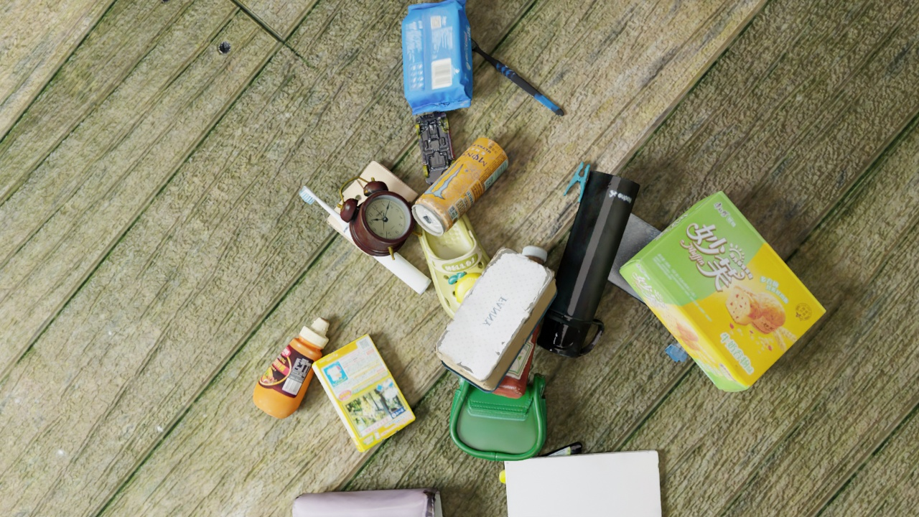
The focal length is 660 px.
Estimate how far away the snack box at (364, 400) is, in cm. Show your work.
Edge pixels: (339, 348), (388, 437)
Actual span ≈ 14.1 cm
Span in the image = sqrt((388 - 339)^2 + (437 - 348)^2) = 102 px
Depth = focal length * actual span / span in the image = 660 * 14.1 / 102 = 91.2 cm
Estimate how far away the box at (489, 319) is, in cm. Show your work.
Edge pixels: (532, 259), (460, 376)
Actual span ≈ 17.1 cm
Span in the image = sqrt((532 - 460)^2 + (376 - 259)^2) = 137 px
Depth = focal length * actual span / span in the image = 660 * 17.1 / 137 = 82.4 cm
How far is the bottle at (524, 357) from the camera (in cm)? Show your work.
Edge pixels: (540, 247), (508, 397)
Actual span ≈ 20.5 cm
Span in the image = sqrt((540 - 508)^2 + (397 - 247)^2) = 153 px
Depth = focal length * actual span / span in the image = 660 * 20.5 / 153 = 88.4 cm
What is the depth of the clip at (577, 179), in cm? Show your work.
Edge pixels: (590, 167), (577, 199)
Actual span ≈ 4.8 cm
Span in the image = sqrt((590 - 577)^2 + (199 - 167)^2) = 35 px
Depth = focal length * actual span / span in the image = 660 * 4.8 / 35 = 90.5 cm
